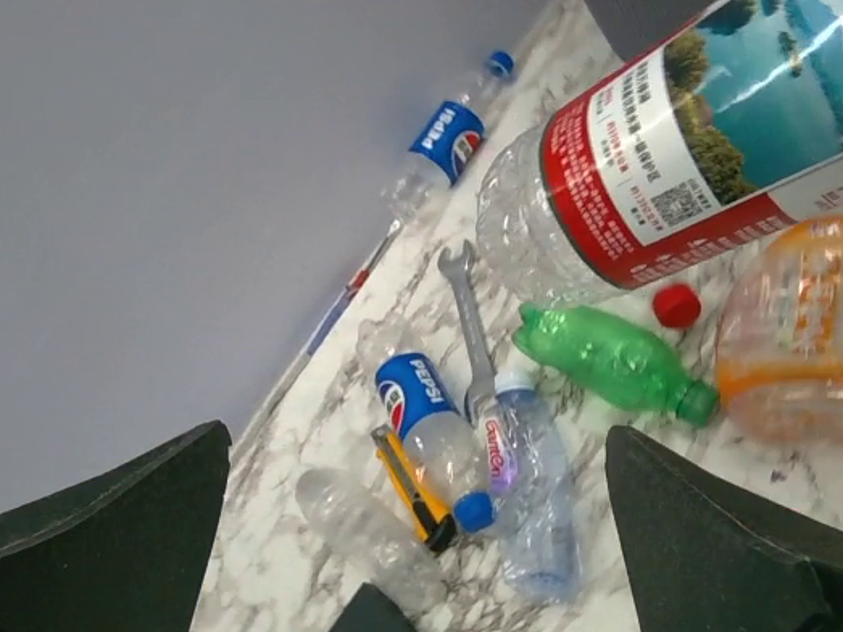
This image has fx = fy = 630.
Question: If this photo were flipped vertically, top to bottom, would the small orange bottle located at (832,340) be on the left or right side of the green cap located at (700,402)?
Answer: right

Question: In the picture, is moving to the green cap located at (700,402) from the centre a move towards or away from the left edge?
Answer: away from

